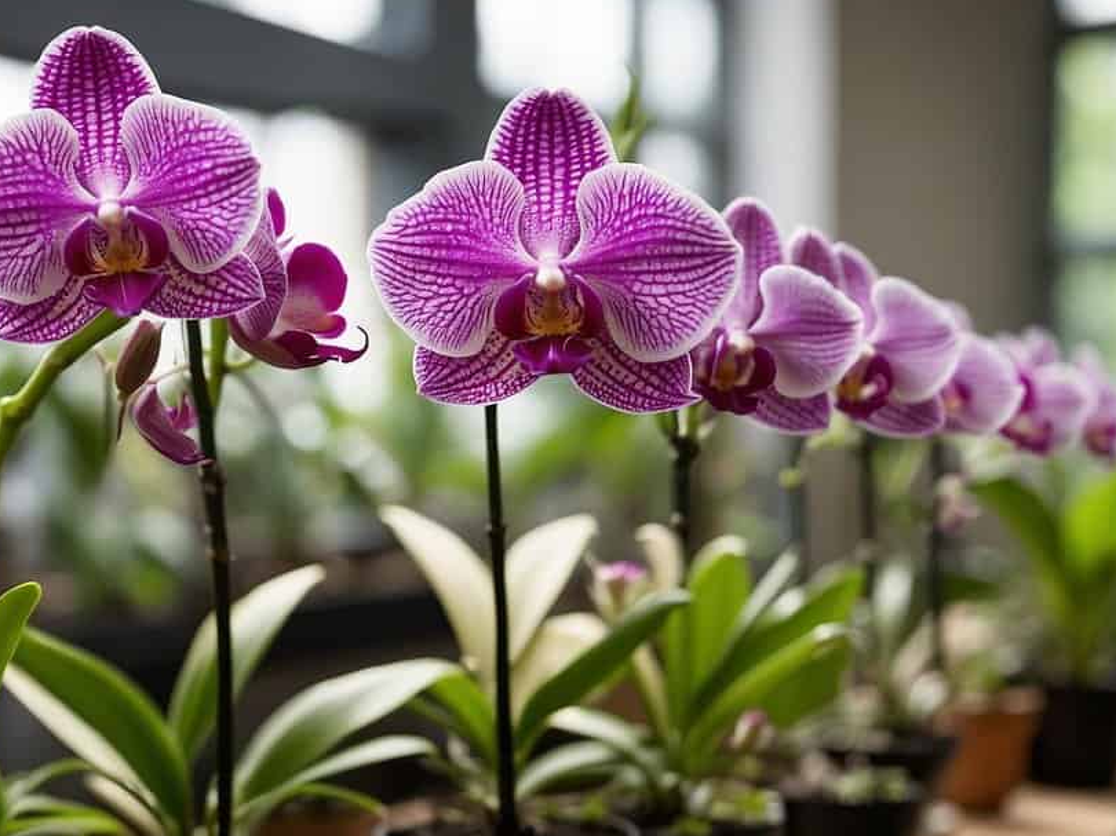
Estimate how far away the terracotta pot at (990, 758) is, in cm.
187.3
